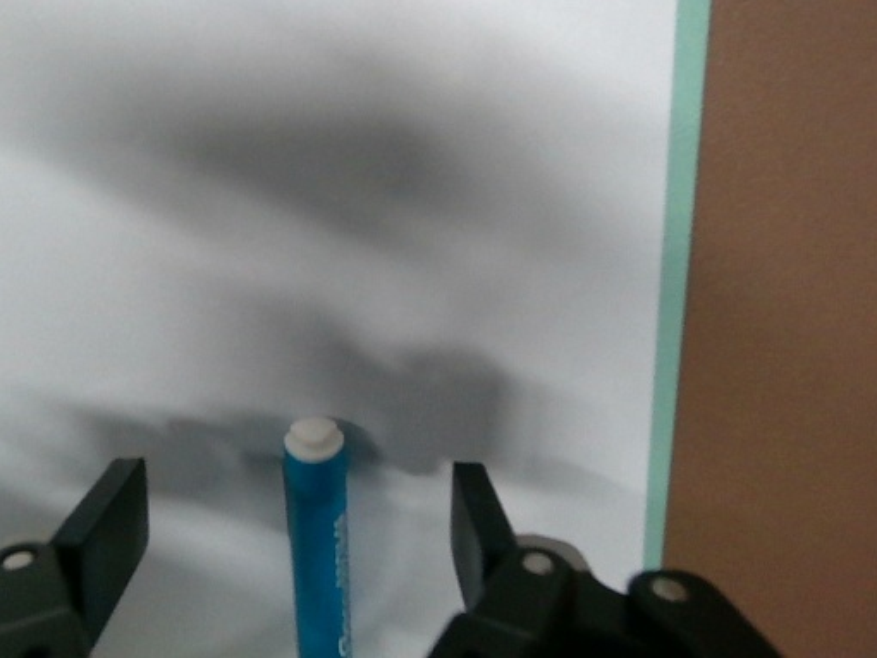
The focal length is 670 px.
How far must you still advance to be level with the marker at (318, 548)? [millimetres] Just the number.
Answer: 7
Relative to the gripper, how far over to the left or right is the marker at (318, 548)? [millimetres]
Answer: right: 3
